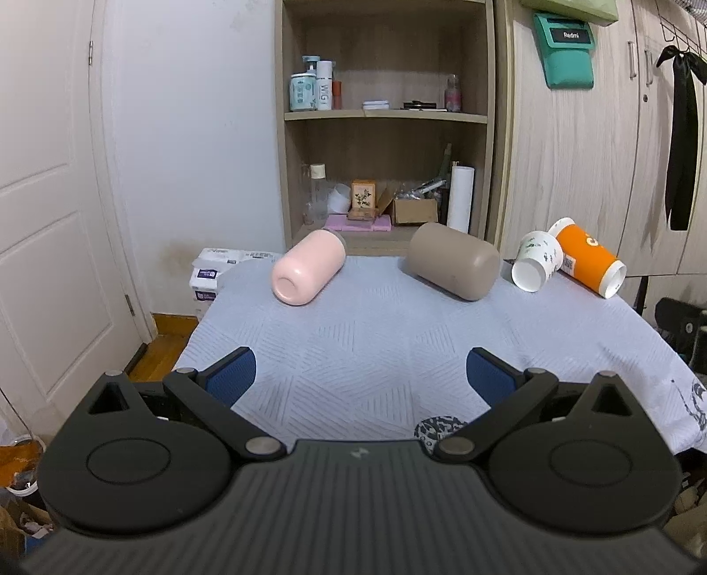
- Where along the depth axis is the taupe cup, counting from the camera in m?
- 0.378 m
- Length of the straight line joining the spot at (233, 21) and the pale blue patterned cloth at (376, 336) in m?
- 1.144 m
- please estimate depth for the spot at (245, 98)
(in m)
- 0.957 m
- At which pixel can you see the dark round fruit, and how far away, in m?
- not in this picture
- Find the orange paper cup. Give the pixel, then the depth in m.
- (588, 258), 0.404 m
- Give me the depth of the pink cup. (in m)
- 0.367 m
